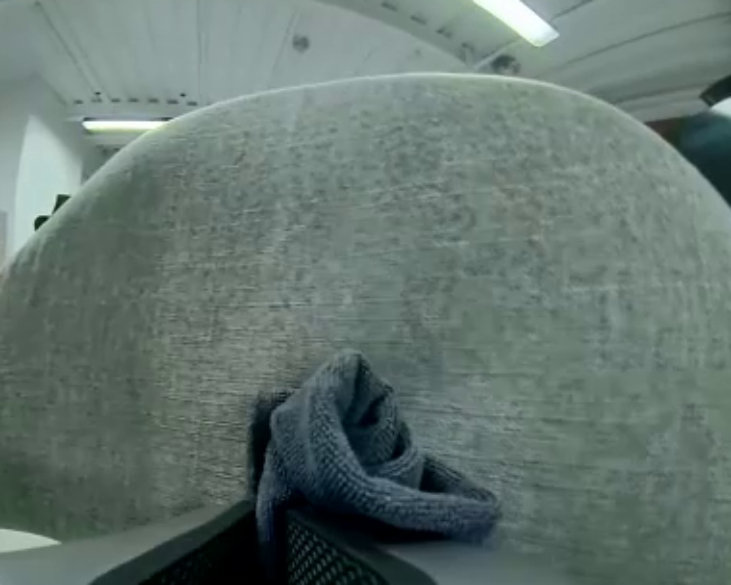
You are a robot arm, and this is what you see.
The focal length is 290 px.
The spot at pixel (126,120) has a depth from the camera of 236 centimeters.
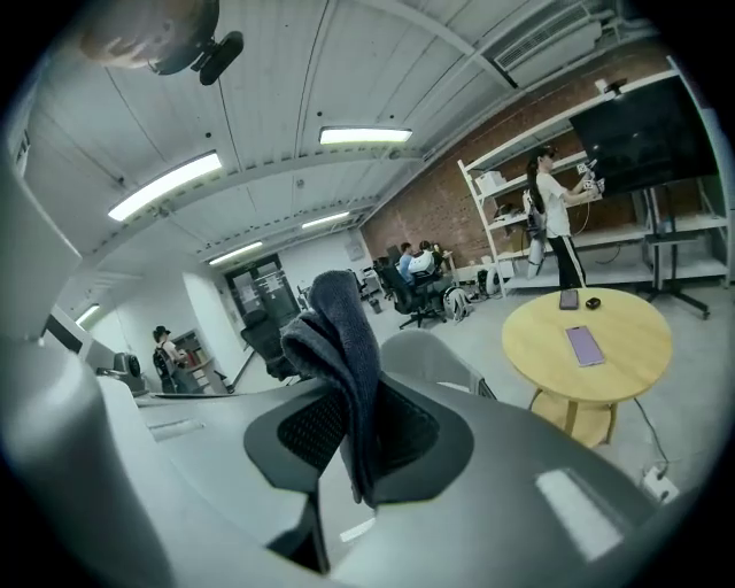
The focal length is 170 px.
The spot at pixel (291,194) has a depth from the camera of 282 centimeters.
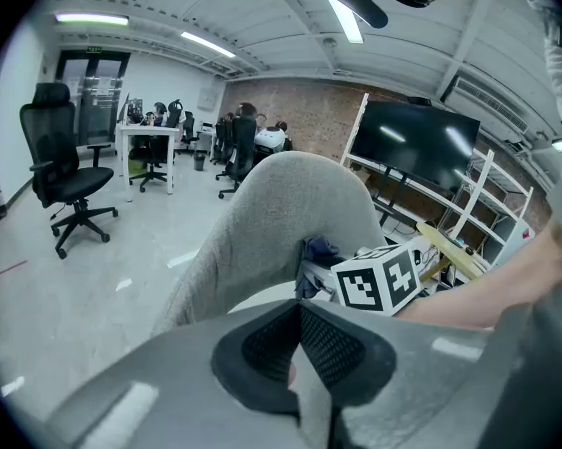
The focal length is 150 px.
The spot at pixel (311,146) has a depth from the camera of 283 centimeters.
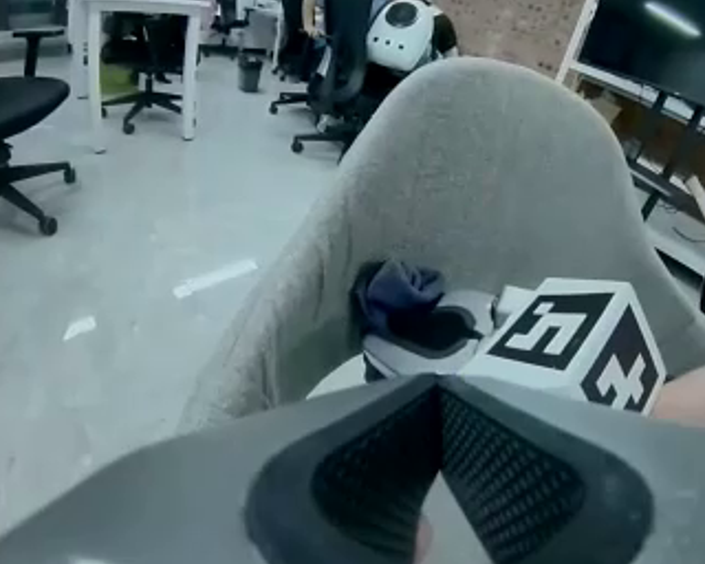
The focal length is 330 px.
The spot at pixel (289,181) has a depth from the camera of 161 centimeters.
